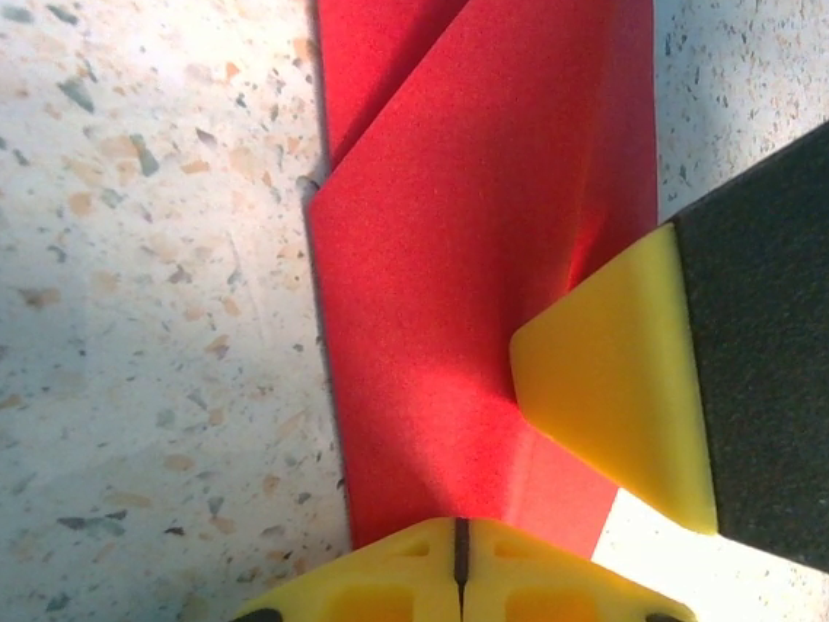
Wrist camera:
**Question:** What is the separation between the fingertips and the red sheet at x=491, y=115 in m?
**Answer:** approximately 0.075 m

